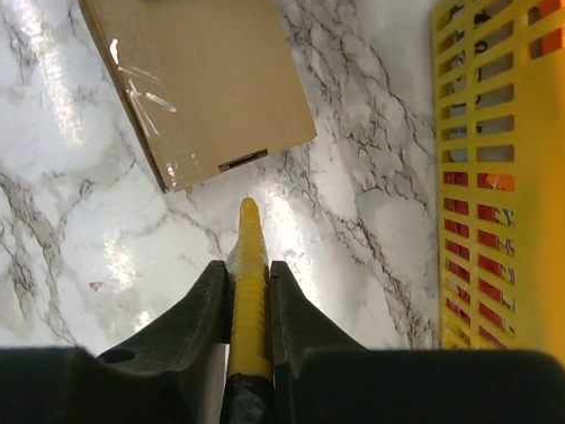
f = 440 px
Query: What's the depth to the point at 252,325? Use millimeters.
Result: About 103 millimeters
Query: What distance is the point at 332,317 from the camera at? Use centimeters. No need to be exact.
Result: About 33 centimeters
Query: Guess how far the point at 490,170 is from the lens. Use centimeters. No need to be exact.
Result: About 25 centimeters
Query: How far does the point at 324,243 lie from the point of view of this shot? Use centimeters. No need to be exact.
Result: About 33 centimeters
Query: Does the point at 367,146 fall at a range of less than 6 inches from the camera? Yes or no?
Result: No
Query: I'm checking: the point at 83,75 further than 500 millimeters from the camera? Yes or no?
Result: No
